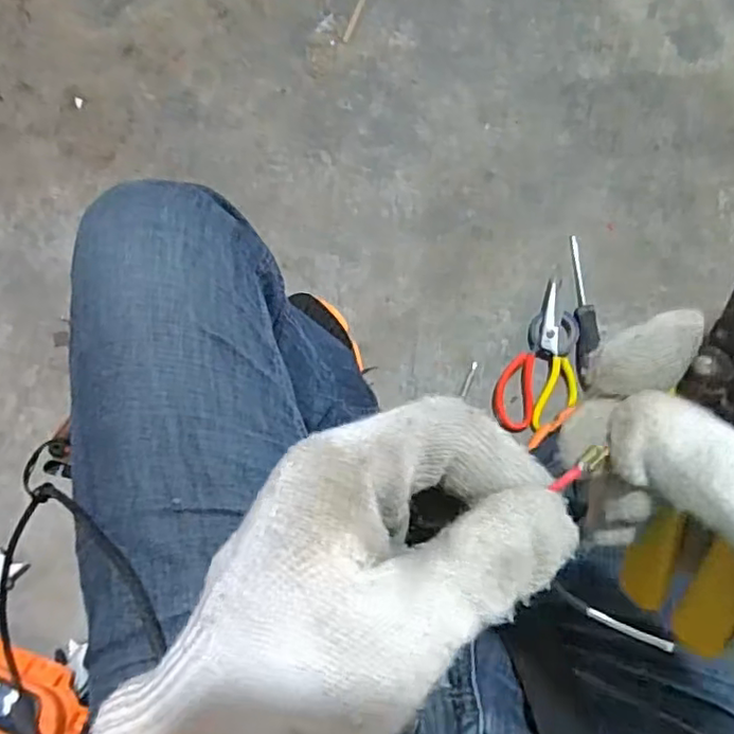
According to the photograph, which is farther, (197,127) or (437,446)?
(197,127)

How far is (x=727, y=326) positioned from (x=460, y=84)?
748 millimetres

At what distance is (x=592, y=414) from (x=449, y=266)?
65.0 centimetres

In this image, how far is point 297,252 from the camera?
0.84 metres

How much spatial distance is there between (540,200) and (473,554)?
2.368 feet

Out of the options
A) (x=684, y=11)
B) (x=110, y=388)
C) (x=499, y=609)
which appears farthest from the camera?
(x=684, y=11)

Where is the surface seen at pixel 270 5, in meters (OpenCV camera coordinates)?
(-0.134, -0.503, 0.855)

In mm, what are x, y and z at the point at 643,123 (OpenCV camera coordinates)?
(376, -332, 820)

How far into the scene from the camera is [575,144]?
0.82m

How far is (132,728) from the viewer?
0.19m

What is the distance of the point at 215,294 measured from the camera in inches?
15.39

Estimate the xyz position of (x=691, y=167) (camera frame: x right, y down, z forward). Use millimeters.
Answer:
(439, -270, 818)

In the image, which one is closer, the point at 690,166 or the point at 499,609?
the point at 499,609

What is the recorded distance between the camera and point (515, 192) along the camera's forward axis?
821 mm

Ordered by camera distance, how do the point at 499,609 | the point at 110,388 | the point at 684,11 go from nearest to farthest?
the point at 499,609 < the point at 110,388 < the point at 684,11

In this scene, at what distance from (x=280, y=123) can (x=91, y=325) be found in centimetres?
56.3

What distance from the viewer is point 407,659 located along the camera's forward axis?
0.551 feet

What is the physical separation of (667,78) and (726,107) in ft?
0.29

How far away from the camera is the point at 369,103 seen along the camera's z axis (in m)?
0.85

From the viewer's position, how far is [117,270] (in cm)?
38.1

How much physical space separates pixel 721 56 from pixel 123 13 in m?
0.83

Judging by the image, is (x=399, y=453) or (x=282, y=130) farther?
(x=282, y=130)

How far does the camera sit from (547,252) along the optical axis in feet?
2.67
